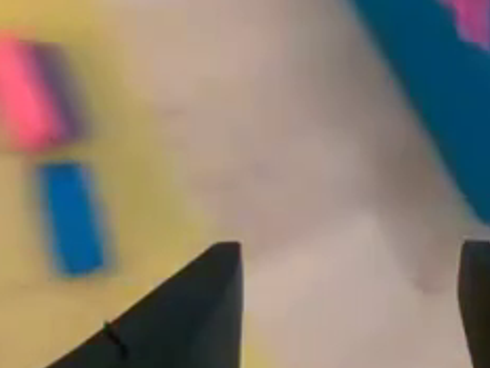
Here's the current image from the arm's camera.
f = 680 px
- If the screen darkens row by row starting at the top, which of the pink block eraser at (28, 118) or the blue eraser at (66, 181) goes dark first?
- The pink block eraser.
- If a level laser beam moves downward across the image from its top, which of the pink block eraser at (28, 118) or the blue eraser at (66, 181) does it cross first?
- The pink block eraser.
